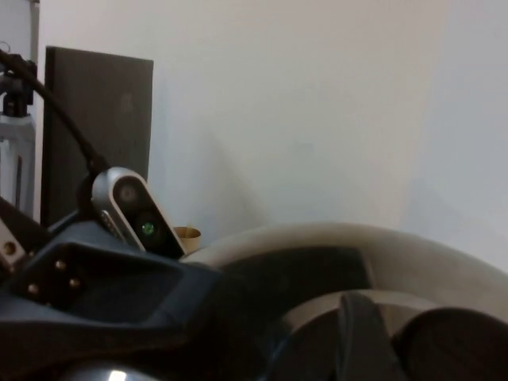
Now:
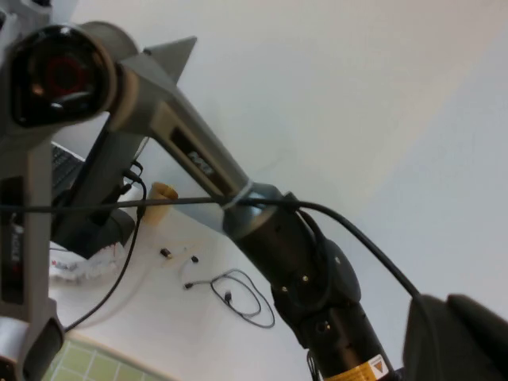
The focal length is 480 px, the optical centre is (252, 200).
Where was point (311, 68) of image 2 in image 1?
[274, 20]
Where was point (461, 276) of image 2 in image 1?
out of view
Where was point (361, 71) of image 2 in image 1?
out of view
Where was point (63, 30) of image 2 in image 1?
moved
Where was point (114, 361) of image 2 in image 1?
out of view
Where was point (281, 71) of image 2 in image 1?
[243, 38]
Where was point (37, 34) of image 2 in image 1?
moved
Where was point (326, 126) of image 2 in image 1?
[319, 76]
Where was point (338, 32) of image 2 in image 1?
out of view
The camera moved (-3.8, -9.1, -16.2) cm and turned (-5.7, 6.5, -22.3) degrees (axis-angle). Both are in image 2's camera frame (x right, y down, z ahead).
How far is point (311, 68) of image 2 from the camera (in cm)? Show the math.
Same point in image 1: (274, 20)
Lens distortion: small
Without the rotation = (274, 20) rotated by (5.7, -6.5, 22.3) degrees = (299, -22)
Parallax in y = -22 - 68 = -90 px
Pixels from centre = -22 - 200 = -222 px
Depth = (focal length · move down - pixels from centre · move ahead) / parallax = (480 · (-9.1) - (-222) · (-16.2)) / (-90) = (-4368 - 3596.4) / (-90) = -7964.4 / (-90) = 88.5 cm
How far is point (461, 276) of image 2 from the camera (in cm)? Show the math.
Same point in image 1: out of view, so can't triangulate
Estimated depth ≈ 87.4 cm
